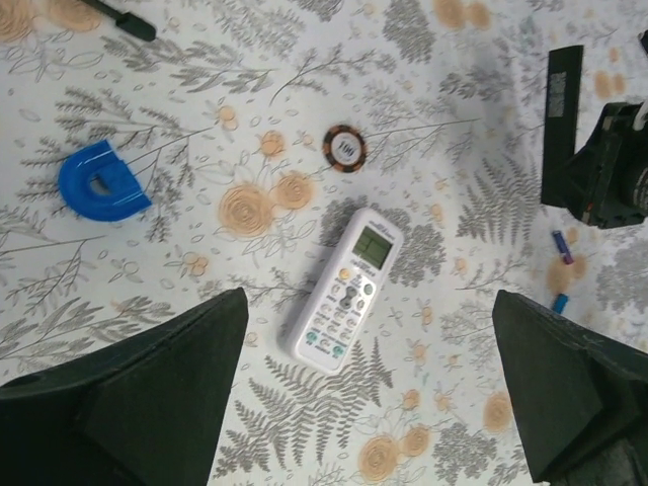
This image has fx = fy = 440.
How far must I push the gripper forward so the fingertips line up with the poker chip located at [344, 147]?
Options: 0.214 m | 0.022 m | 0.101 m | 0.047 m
0.214 m

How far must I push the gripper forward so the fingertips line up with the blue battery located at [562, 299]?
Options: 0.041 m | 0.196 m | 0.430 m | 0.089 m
0.196 m

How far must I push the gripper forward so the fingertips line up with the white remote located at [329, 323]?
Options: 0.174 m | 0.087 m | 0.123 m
0.087 m

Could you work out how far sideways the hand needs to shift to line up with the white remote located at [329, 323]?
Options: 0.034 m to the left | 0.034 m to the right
0.034 m to the left

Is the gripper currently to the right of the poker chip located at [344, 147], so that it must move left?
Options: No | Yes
Yes

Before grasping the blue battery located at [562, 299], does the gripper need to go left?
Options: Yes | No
No

